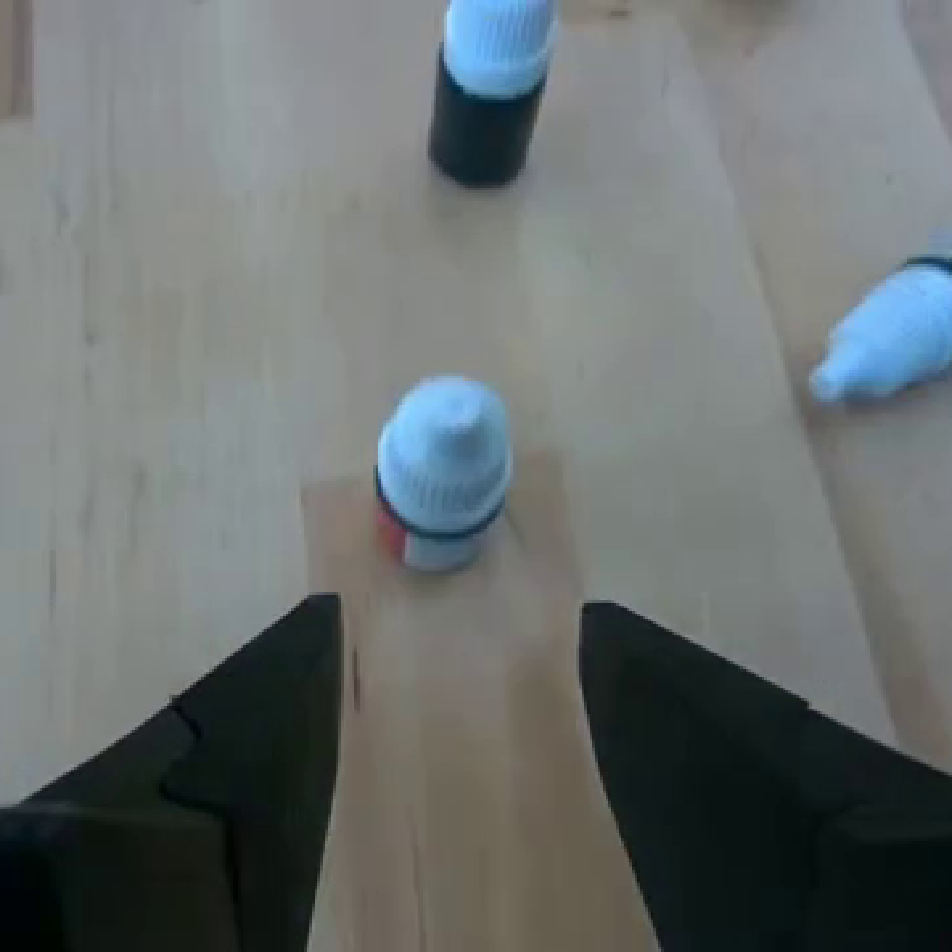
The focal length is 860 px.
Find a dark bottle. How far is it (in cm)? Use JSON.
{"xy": [485, 83], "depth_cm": 13.7}
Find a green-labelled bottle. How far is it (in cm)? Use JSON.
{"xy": [948, 297], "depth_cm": 13.6}
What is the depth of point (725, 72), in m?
0.170
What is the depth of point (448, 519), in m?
0.110
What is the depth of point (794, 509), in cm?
14.3
